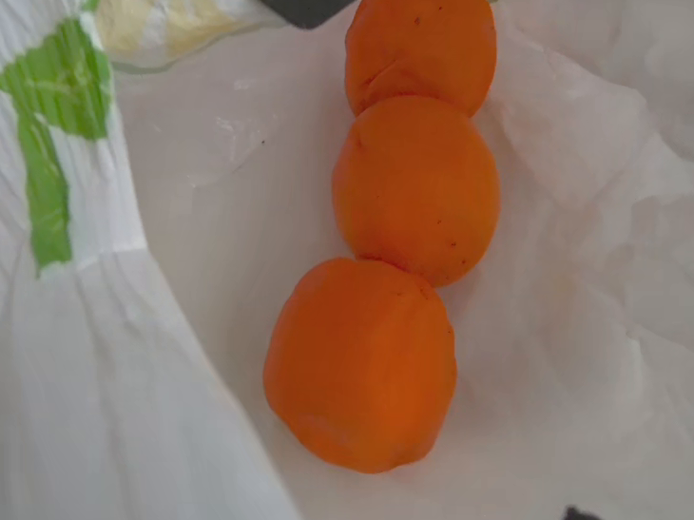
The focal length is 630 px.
In camera coordinates, the orange seen at (362, 338) has a depth of 22.2 centimeters.
The span of the orange seen at (362, 338) from edge to edge is 6.7 centimeters.
